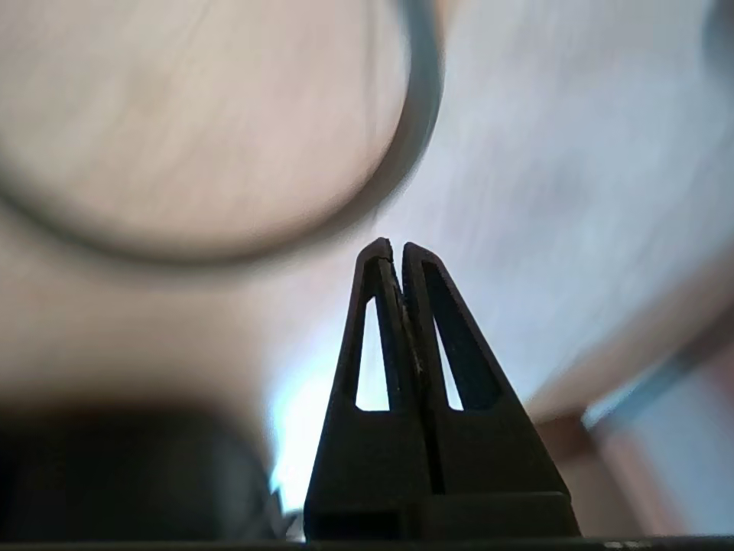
I need to know: is the point at [25, 457] over 700 mm from the camera?
Answer:
nope
From where this photo was taken, how far away is the point at [667, 477]? (Unit: mm)
Answer:
The camera is 868 mm from the point at [667, 477].
How much farther off is the point at [37, 255] than the point at [172, 82]? (Unit: mm)
Answer:
Approximately 62 mm.
